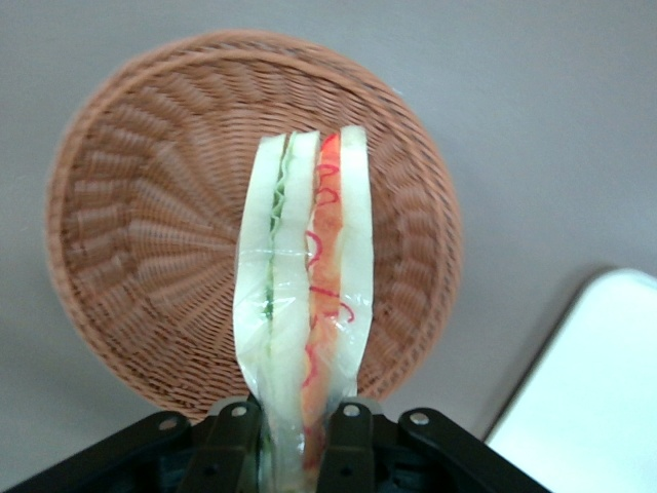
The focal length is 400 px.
Query: distance from camera to the spot at pixel <438, 268>?
(A) 943 mm
(B) 149 mm
(C) 510 mm
(D) 276 mm
Result: (D)
Query: Depth estimate for the basket seen at <144, 235>, please.
(A) 321 mm
(B) 557 mm
Result: (A)
Query: Say the depth of the tray seen at <590, 402>.
(A) 364 mm
(B) 724 mm
Result: (A)
Query: Between the tray seen at <590, 402> and the sandwich seen at <305, 299>, what's the distance?
(A) 361 mm
(B) 605 mm
Result: (A)
